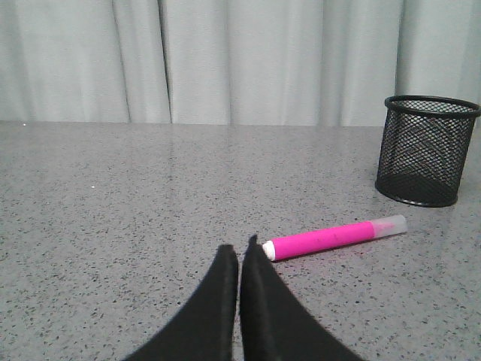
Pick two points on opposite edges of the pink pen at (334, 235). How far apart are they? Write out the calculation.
Physical size: about 1.5 cm
Edges: (333, 227), (336, 246)
Size in pixels = sqrt((336 - 333)^2 + (246 - 227)^2) = 19 px
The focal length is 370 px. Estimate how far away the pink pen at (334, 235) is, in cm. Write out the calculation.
Distance = focal length * physical size / size in pixels = 370 * 1.5 / 19 = 29.2 cm
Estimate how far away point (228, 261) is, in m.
0.098
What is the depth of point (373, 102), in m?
0.656
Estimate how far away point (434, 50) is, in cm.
62.8
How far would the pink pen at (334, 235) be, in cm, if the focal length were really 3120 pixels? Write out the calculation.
Distance = focal length * physical size / size in pixels = 3120 * 1.5 / 19 = 246.3 cm
